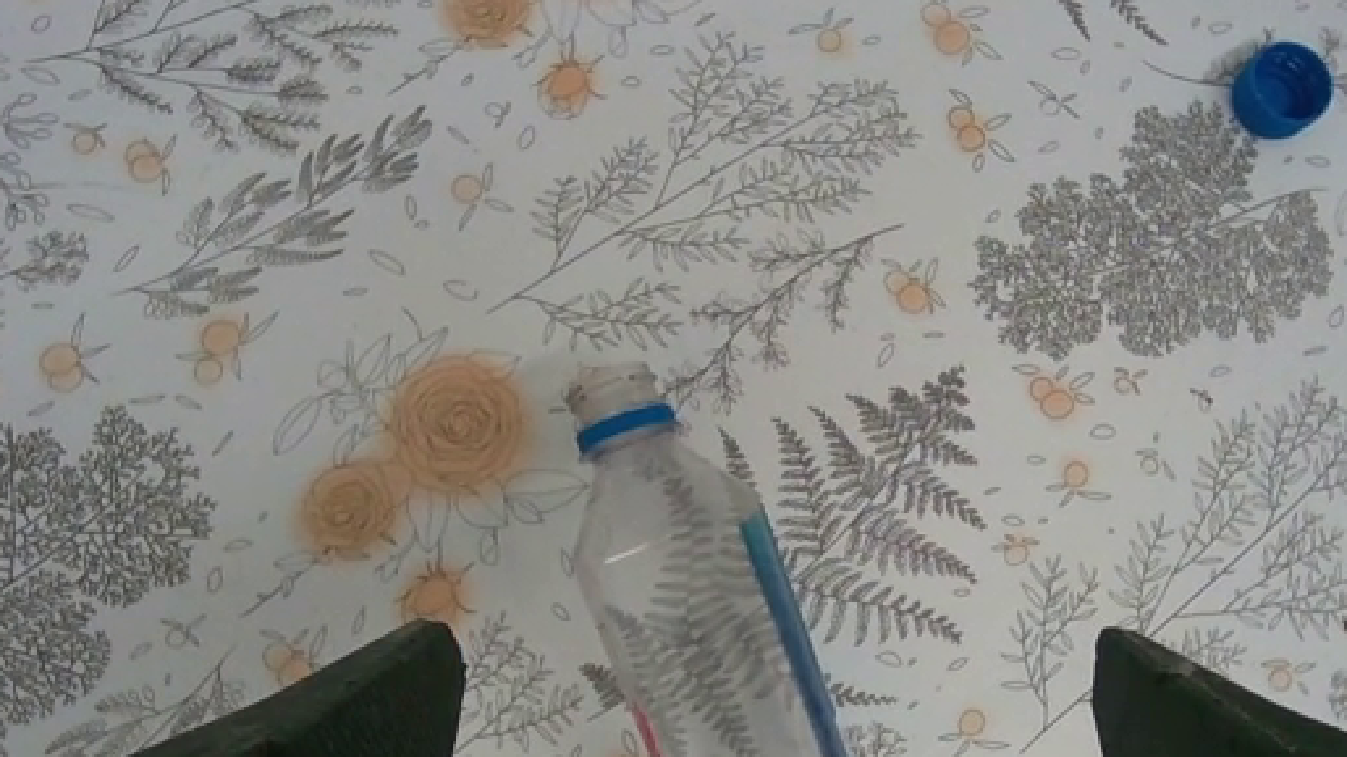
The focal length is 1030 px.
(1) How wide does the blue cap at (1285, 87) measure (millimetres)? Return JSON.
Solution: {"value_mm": 35}
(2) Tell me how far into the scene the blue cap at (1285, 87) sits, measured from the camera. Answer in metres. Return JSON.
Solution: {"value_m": 0.362}
